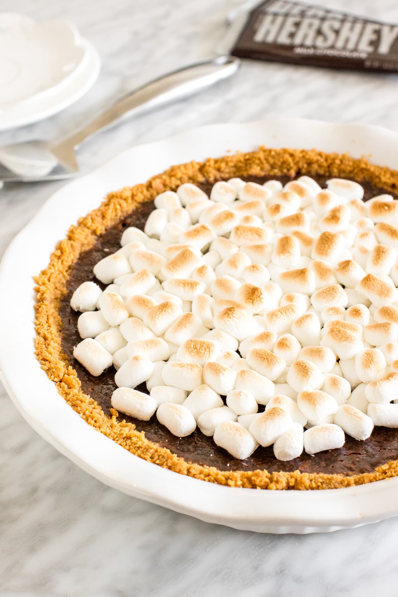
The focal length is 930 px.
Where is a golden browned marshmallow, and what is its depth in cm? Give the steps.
Pixel: (198, 351)
Opposite edges: (176, 353), (220, 349)
Size in the image = sqrt((220 - 176)^2 + (353 - 349)^2) = 44 px
True size: about 1.9 cm
Depth = focal length * true size / size in the image = 930 * 1.9 / 44 = 40.2 cm
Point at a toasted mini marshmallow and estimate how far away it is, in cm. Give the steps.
Pixel: (342, 341)
Opposite edges: (327, 330), (358, 352)
Size in the image = sqrt((358 - 327)^2 + (352 - 330)^2) = 38 px
True size: about 1.7 cm
Depth = focal length * true size / size in the image = 930 * 1.7 / 38 = 41.6 cm
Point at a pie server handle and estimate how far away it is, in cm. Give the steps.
Pixel: (159, 94)
Opposite edges: (62, 142), (236, 58)
Size in the image = sqrt((236 - 62)^2 + (142 - 58)^2) = 193 px
True size: about 12.2 cm
Depth = focal length * true size / size in the image = 930 * 12.2 / 193 = 58.8 cm
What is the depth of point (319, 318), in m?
0.430
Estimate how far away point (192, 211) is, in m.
0.486
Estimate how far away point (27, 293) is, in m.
0.441
